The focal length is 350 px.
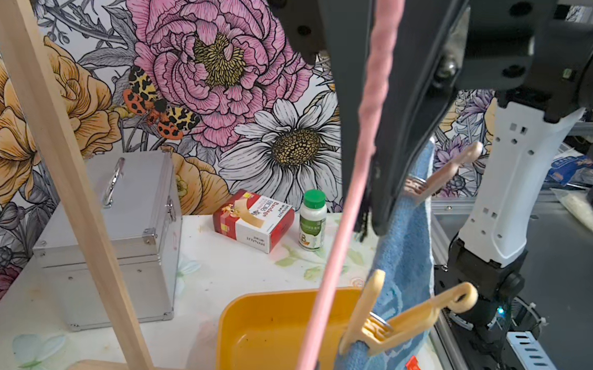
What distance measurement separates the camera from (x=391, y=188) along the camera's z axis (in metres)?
0.116

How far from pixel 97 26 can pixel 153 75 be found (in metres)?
0.119

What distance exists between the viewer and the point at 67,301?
486 mm

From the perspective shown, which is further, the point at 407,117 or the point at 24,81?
the point at 24,81

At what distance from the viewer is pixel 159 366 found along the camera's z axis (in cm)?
48.0

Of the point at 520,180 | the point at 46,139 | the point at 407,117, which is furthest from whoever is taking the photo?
the point at 520,180

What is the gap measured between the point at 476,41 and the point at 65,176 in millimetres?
309

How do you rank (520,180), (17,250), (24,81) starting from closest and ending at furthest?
1. (24,81)
2. (520,180)
3. (17,250)

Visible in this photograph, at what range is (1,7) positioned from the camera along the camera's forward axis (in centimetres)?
22.5

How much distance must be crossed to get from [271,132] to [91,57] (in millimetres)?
366

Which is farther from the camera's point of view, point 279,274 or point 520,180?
point 279,274

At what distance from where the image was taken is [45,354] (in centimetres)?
48.7

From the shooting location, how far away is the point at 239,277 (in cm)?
62.7

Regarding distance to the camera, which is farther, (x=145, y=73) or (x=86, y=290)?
(x=145, y=73)

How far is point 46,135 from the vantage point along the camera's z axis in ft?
0.886

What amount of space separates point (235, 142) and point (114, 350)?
429 mm

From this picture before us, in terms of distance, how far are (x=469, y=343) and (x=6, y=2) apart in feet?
2.078

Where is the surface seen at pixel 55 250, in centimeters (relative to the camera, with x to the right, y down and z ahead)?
(-32.1, 8.2, 44.0)

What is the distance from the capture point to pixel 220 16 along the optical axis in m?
0.630

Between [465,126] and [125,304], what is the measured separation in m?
0.706

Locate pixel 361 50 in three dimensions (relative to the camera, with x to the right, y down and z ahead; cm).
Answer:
(2.0, -4.0, 11.8)

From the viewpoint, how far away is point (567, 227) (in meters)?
0.780

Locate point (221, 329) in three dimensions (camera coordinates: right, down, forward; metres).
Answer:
(-0.104, 0.185, 0.466)
